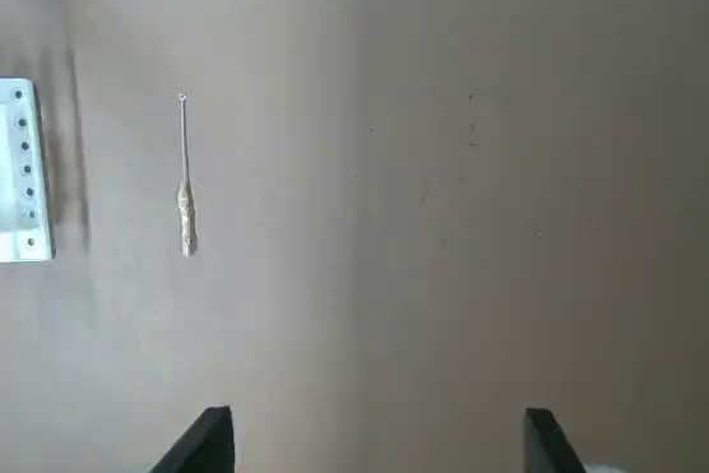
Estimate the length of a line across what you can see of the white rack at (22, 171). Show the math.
True size ≈ 21.4 cm
Edge pixels: (26, 79), (26, 260)
Apparent size = 260 − 79 = 181 px
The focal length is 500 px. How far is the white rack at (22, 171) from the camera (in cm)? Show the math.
Distance from the camera = focal length × true size ÷ apparent size = 500 × 21.4 ÷ 181 = 59.1 cm
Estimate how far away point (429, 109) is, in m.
0.579
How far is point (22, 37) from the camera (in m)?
0.583
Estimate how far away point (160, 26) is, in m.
0.576
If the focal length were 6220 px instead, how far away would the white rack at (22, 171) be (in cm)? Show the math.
Distance from the camera = focal length × true size ÷ apparent size = 6220 × 21.4 ÷ 181 = 735.4 cm
